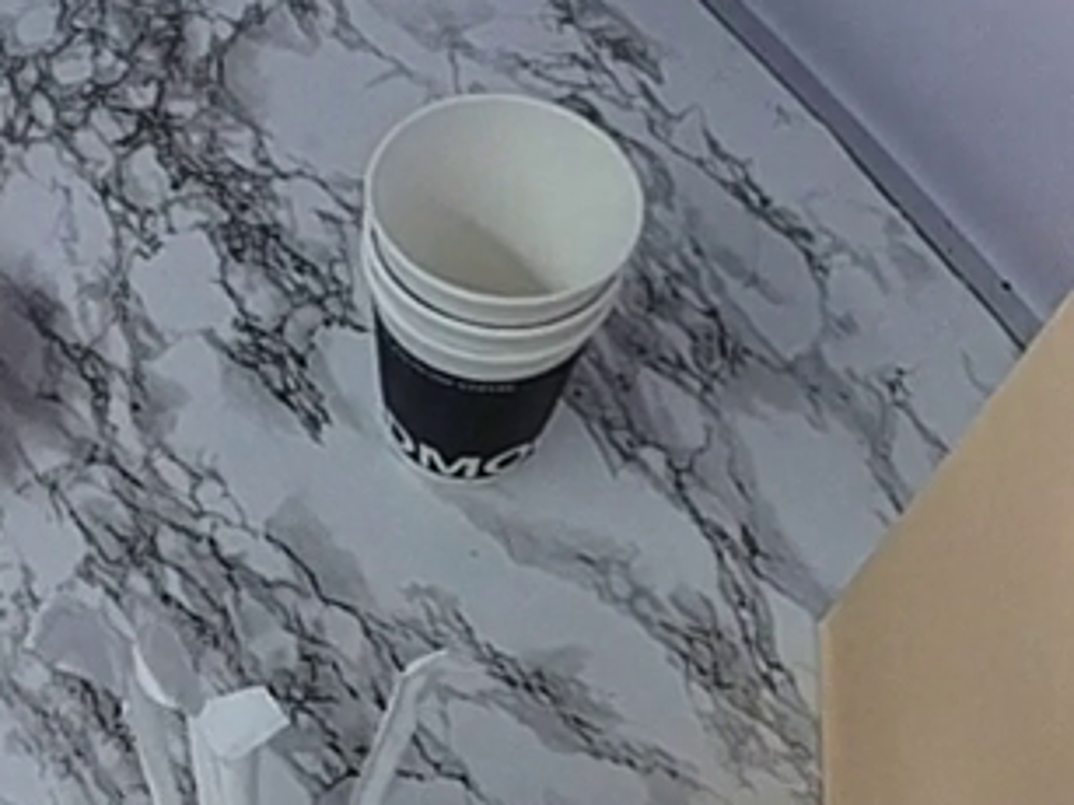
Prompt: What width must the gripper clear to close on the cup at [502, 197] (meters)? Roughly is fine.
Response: 0.08 m

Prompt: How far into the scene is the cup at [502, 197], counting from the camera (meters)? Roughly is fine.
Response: 0.40 m

